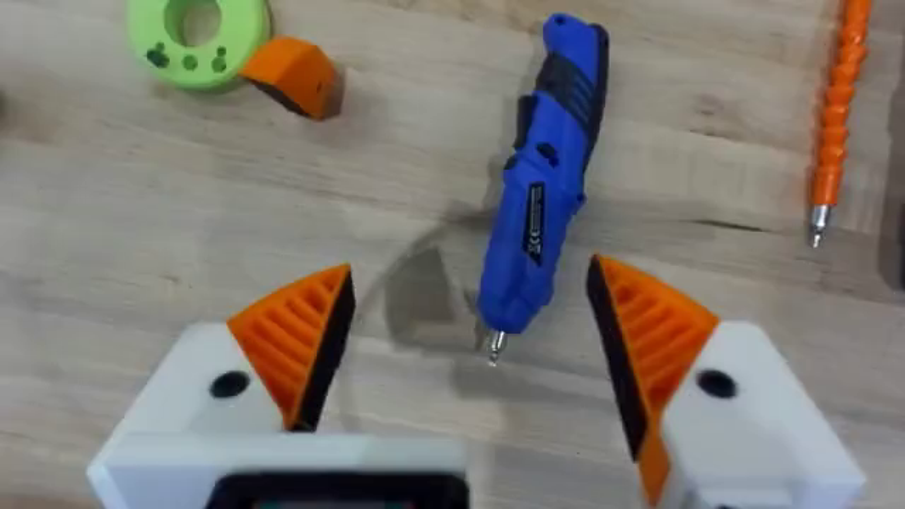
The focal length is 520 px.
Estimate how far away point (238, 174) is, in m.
0.36
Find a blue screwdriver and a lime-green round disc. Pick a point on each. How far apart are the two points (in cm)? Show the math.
Blue screwdriver: at (560, 112), depth: about 32.0 cm
Lime-green round disc: at (200, 68), depth: about 33.7 cm
Offset in the image plane: about 23.4 cm
Depth offset = 33.7 - 32.0 = 1.7 cm
Distance = sqrt(offset in the image plane^2 + depth offset^2) = sqrt(23.4^2 + 1.7^2) = 23.5 cm
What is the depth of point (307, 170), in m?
0.36
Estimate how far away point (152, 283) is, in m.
0.36
